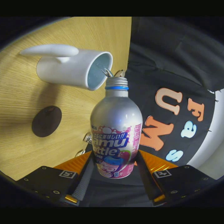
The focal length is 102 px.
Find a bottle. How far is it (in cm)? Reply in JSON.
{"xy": [116, 130], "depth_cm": 10.1}
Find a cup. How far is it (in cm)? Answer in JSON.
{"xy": [73, 66], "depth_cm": 10.7}
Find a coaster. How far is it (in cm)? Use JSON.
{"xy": [47, 121], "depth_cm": 20.6}
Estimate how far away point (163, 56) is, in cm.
60.1
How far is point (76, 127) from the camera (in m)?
0.417
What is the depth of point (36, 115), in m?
0.163
